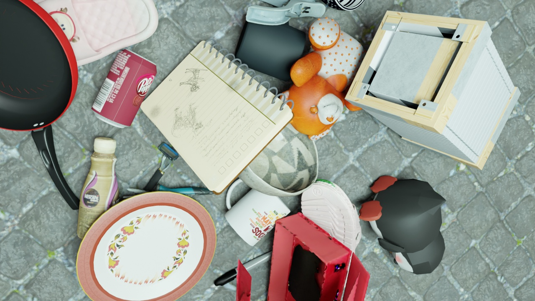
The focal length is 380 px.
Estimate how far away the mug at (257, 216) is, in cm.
67.7
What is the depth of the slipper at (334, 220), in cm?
69.8
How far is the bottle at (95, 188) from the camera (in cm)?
62.3
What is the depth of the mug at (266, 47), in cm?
63.1
